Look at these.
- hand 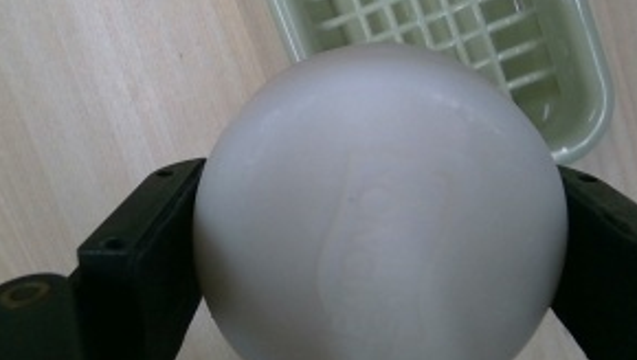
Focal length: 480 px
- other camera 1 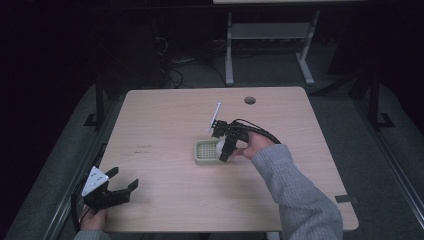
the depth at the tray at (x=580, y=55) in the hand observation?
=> Roughly 13.9 cm from the viewpoint.
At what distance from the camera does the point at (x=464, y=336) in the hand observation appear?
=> That's 7.6 cm.
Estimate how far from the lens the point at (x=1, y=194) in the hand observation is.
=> Approximately 17.9 cm.
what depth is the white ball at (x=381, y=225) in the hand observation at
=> That's 7.1 cm.
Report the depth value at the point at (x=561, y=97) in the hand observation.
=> The depth is 15.1 cm.
